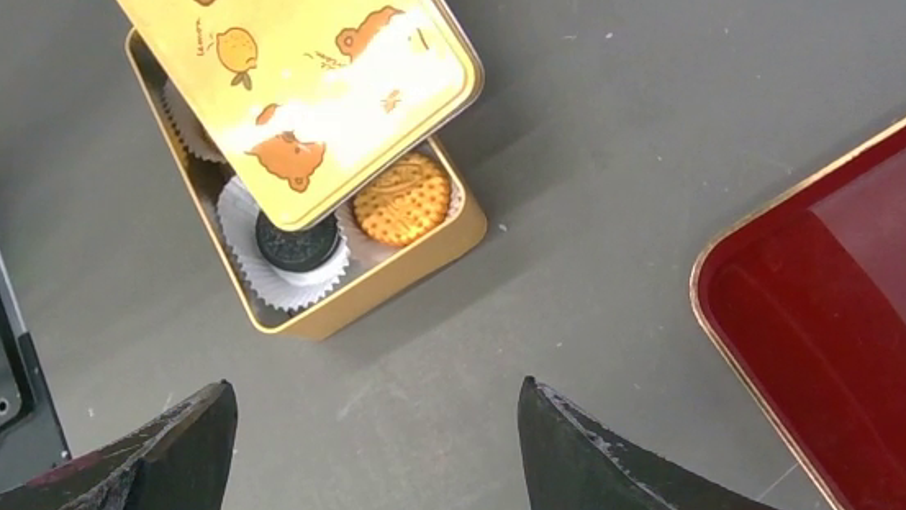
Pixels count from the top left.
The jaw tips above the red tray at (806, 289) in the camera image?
no
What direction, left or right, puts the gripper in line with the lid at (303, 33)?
left
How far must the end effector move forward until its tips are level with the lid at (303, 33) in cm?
approximately 18 centimetres
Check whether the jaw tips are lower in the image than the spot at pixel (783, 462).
no
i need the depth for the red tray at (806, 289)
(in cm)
approximately 27 centimetres
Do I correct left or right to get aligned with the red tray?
right
